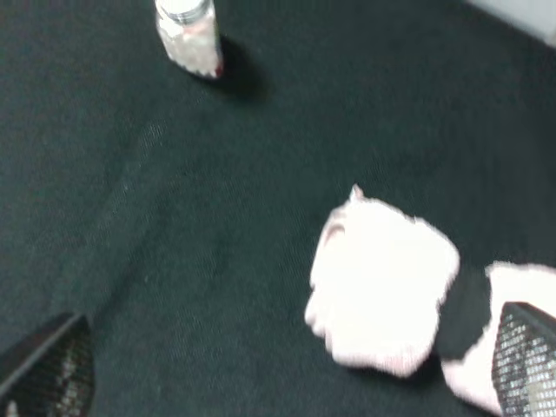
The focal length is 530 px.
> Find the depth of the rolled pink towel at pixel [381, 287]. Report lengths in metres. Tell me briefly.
Somewhere near 0.298 m.
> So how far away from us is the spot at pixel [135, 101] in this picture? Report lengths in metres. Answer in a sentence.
Its depth is about 0.392 m.
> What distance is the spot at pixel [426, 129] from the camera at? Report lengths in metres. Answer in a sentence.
The camera is 0.393 m from the spot at pixel [426, 129].
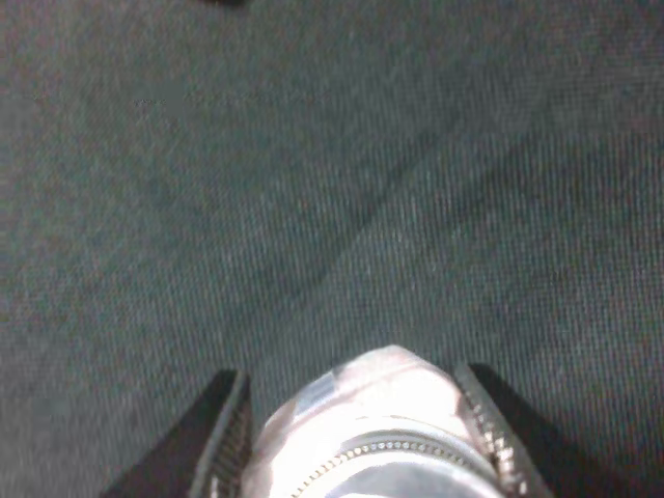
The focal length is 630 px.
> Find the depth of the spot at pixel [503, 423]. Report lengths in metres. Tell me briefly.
Somewhere near 0.102 m.
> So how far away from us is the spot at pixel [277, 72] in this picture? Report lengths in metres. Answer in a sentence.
Its depth is about 0.199 m.
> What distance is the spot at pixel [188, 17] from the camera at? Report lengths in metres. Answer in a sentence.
The camera is 0.200 m from the spot at pixel [188, 17].
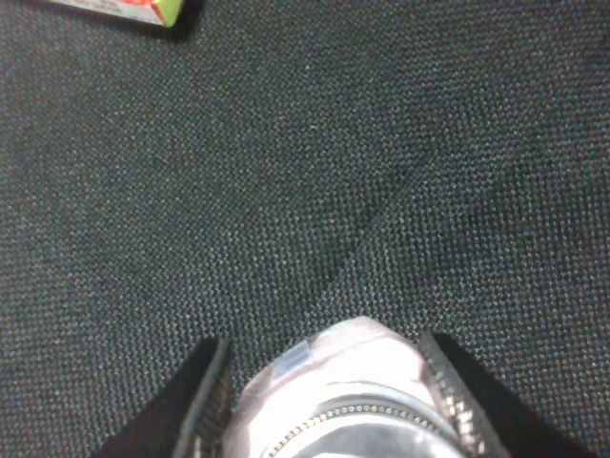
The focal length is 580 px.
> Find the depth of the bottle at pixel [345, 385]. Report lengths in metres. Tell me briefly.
Somewhere near 0.093 m.
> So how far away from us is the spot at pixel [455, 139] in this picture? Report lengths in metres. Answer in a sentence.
Its depth is about 0.161 m.
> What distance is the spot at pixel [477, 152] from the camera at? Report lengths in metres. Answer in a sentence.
The camera is 0.161 m from the spot at pixel [477, 152].
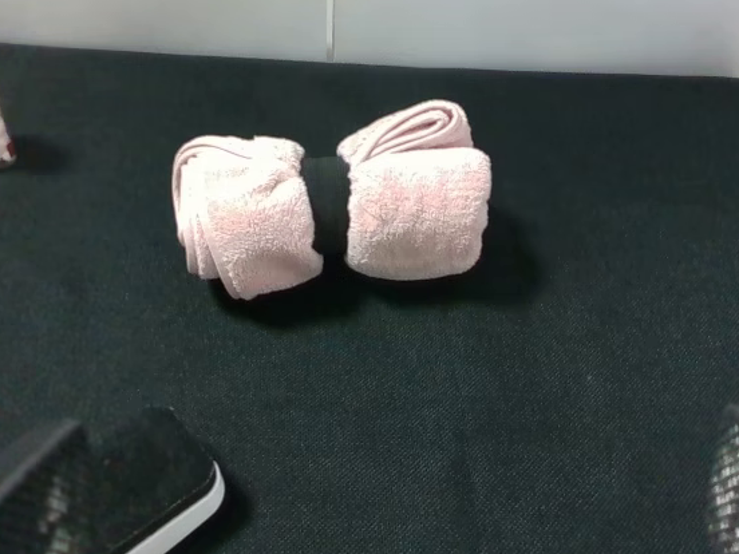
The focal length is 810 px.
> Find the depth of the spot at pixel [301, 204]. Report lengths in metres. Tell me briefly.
Somewhere near 0.448 m.
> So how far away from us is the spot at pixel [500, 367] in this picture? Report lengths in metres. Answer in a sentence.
Its depth is about 0.463 m.
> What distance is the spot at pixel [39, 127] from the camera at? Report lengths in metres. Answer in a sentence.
The camera is 0.582 m from the spot at pixel [39, 127].
